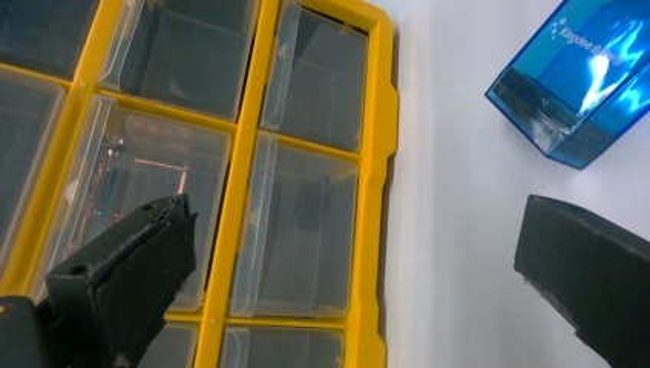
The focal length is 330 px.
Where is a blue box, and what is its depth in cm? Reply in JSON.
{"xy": [569, 91], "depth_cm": 12.1}
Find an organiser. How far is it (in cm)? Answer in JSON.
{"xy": [226, 97], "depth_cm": 22.5}
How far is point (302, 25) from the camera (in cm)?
26.2
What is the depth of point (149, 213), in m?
0.080
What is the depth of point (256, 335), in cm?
20.0
